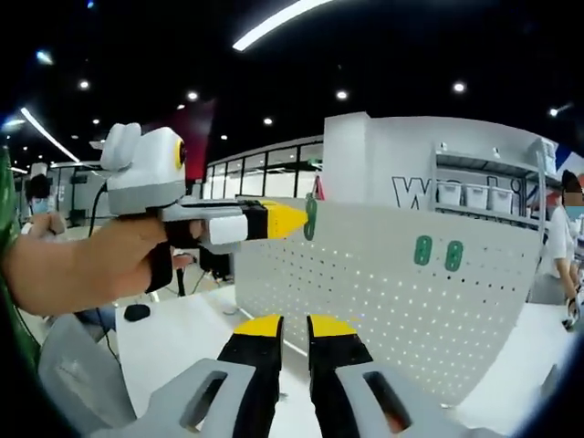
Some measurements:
### What depth would a depth sensor at the camera report for the spot at (397,298)? Tell me briefly.
The camera is separated from the spot at (397,298) by 26.6 cm.

### What depth would a depth sensor at the camera report for the spot at (165,313)? Tell me briefly.
The camera is separated from the spot at (165,313) by 47.1 cm.

### What depth would a depth sensor at the camera report for the tabletop at (182,338)? Tell me briefly.
The camera is separated from the tabletop at (182,338) by 38.7 cm.

### What depth would a depth sensor at the camera report for the spot at (349,222)? Tell me briefly.
The camera is separated from the spot at (349,222) by 32.4 cm.

